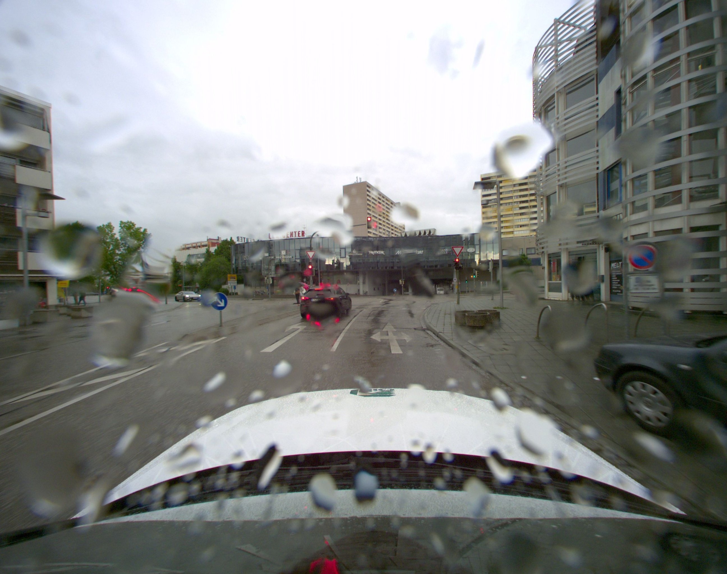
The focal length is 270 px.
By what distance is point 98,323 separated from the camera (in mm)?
13660

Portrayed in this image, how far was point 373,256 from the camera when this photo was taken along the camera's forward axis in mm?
60672

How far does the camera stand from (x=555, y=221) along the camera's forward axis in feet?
57.1

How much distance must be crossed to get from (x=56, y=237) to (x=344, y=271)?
1828 inches

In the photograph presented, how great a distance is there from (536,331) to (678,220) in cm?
571

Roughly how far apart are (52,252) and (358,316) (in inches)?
894

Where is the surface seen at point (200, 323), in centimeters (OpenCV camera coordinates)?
(-540, 122, 872)

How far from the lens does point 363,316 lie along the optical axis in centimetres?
1240

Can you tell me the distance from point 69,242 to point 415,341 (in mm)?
50002

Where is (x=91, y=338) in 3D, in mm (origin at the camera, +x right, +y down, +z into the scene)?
(-9099, 1709, 8940)

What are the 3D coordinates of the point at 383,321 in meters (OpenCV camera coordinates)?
(0.59, 1.43, 10.86)

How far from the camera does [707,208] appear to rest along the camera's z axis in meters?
7.80

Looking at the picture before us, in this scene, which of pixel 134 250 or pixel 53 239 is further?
pixel 134 250

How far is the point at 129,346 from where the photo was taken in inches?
275

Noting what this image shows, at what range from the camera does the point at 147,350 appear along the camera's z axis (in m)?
6.38

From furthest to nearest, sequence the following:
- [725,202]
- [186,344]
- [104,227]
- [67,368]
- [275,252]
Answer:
[275,252] → [104,227] → [725,202] → [186,344] → [67,368]

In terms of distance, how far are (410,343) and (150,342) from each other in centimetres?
717

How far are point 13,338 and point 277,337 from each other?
407 inches

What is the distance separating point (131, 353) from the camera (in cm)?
611

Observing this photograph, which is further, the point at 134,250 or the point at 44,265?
the point at 134,250

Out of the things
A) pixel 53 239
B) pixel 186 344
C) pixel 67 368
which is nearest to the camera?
pixel 67 368

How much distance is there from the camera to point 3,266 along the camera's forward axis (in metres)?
17.1
